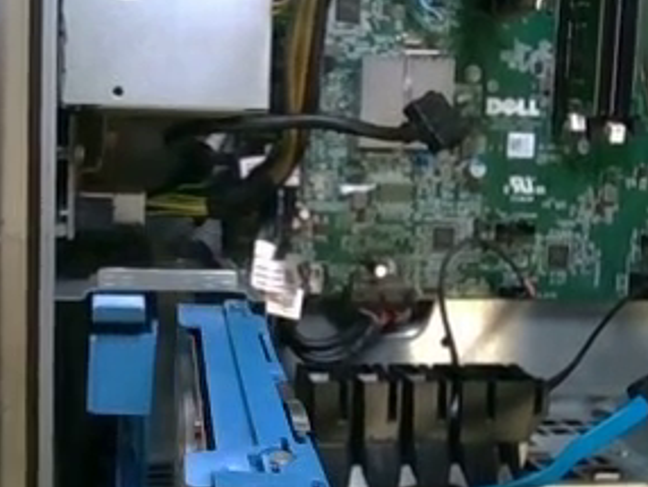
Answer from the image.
[INFO] camera range to the surface at <180, 177> (m): 0.396
[INFO] depth at the surface at <411, 91> (m): 0.422
[INFO] camera-to-surface at <597, 137> distance (m): 0.437
